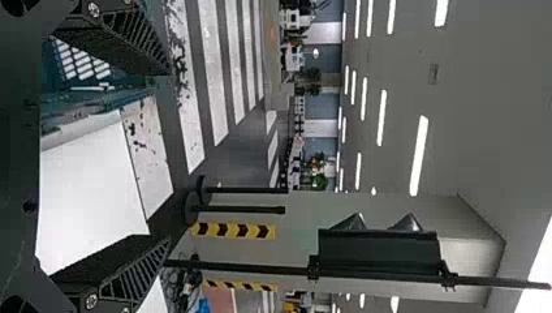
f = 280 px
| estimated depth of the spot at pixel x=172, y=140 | 90 inches |
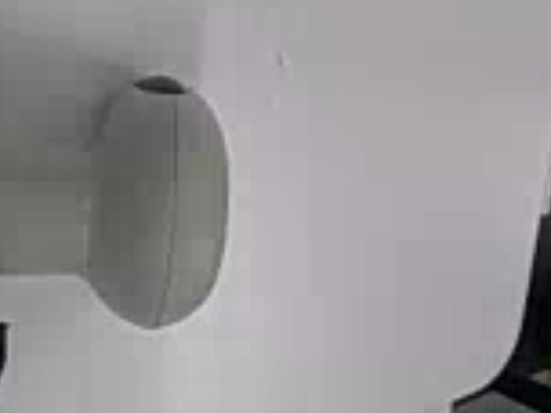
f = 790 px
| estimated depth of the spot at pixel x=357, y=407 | 15 inches |
